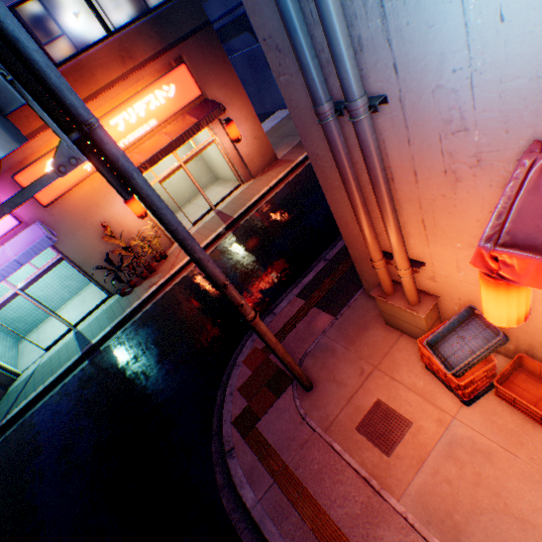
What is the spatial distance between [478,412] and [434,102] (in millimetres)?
4373

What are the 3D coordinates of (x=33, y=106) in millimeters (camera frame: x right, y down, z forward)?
(-2013, -1393, 2797)

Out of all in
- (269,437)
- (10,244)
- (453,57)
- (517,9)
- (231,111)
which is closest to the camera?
(517,9)

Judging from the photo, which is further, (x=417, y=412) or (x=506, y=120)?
(x=417, y=412)

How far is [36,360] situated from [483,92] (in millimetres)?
15467

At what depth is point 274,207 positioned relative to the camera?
1261 cm

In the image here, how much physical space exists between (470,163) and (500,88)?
76cm

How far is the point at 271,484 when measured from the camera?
209 inches

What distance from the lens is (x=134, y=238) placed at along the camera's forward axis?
12.6 metres

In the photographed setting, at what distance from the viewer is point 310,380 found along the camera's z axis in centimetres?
617

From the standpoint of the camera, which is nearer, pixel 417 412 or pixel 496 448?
pixel 496 448

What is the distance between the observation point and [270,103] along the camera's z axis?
21.5m

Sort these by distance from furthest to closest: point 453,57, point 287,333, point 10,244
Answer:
point 10,244
point 287,333
point 453,57

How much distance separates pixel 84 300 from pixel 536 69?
631 inches

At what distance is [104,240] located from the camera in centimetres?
1212

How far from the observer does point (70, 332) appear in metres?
12.8

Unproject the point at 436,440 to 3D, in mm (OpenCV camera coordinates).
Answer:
(2497, 2555, 4637)

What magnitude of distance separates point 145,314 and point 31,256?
3.95 metres

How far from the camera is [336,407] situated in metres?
5.70

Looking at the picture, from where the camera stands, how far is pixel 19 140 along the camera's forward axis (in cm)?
268

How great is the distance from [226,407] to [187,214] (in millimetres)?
11132

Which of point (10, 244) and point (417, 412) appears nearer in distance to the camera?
point (417, 412)

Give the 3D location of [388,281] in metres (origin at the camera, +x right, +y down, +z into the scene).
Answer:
(2.05, 0.19, 5.40)
